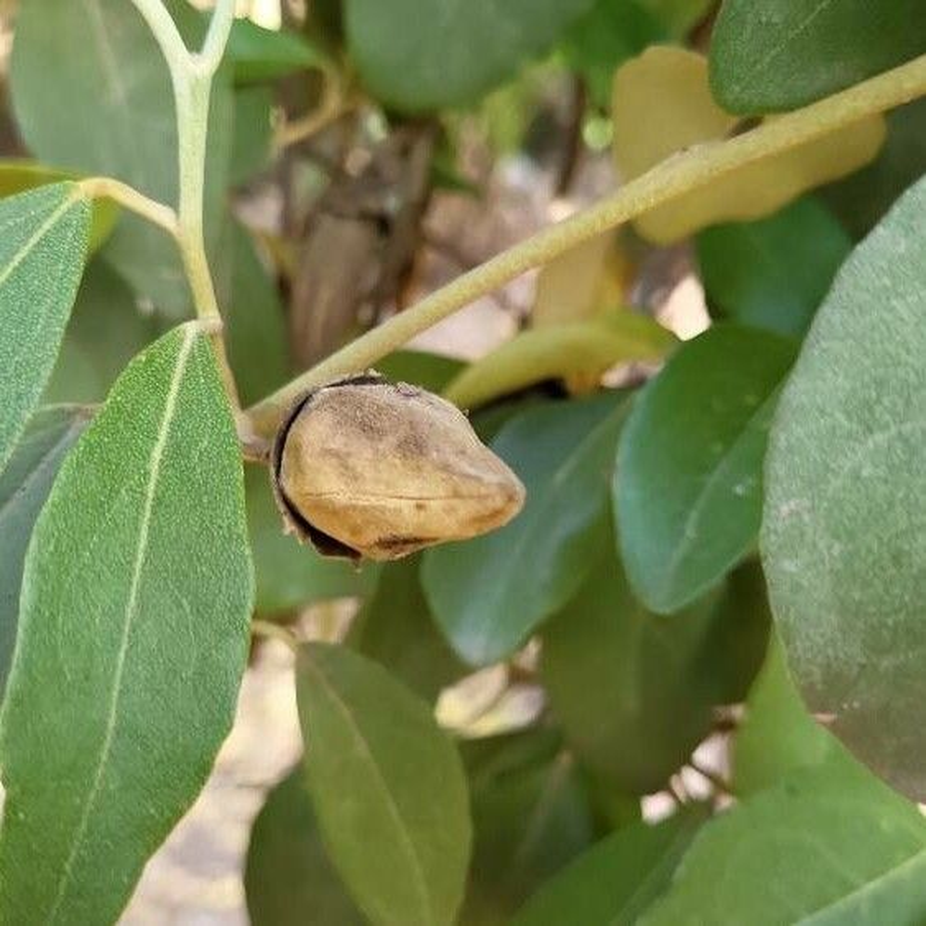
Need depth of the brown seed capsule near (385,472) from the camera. about 20.0 cm
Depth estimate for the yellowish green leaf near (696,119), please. about 26.6 cm
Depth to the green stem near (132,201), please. about 22.0 cm
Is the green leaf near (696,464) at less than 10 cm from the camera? no
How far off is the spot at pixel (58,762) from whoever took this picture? about 19.7 cm
